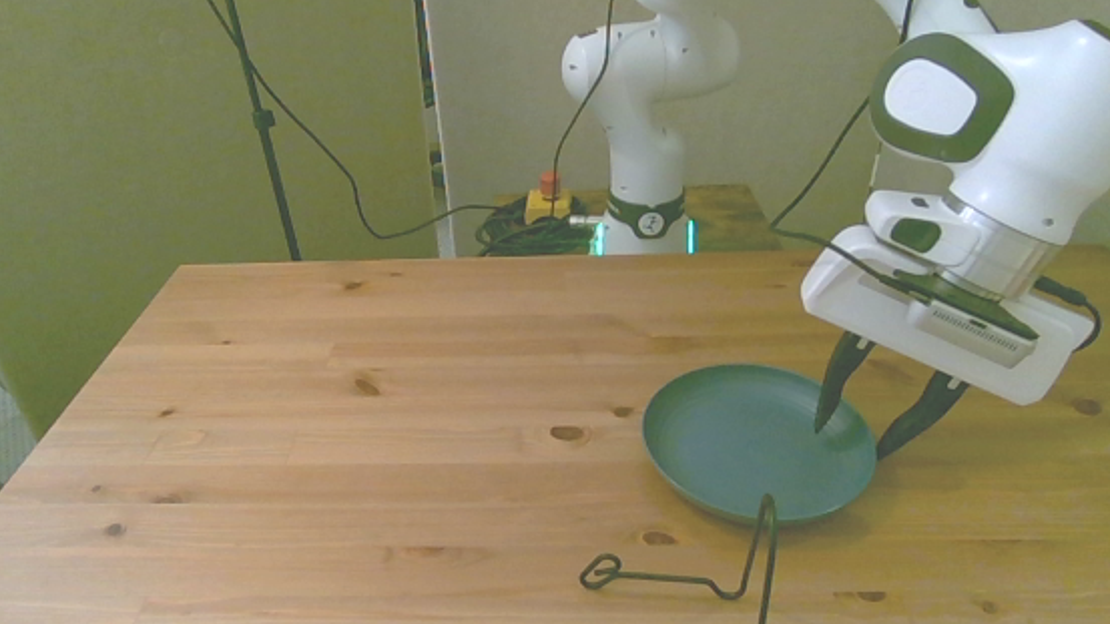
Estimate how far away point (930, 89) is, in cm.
55.4
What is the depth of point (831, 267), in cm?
59.2
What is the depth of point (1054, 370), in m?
0.58
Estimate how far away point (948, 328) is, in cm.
59.2
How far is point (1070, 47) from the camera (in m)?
0.50
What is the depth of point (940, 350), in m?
0.60
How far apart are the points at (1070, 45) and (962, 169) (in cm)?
9.7
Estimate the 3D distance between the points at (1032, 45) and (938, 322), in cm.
20.0
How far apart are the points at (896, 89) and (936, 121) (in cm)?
4.3
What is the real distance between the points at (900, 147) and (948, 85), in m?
0.06
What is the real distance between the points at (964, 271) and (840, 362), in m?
0.12
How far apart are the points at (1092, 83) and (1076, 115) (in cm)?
2.0
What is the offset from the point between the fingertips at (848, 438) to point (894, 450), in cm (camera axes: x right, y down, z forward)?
3.1, 0.7, -1.8
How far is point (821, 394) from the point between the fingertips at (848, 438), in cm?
5.3
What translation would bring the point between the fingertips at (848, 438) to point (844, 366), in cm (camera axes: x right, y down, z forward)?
-1.8, -6.4, -3.6
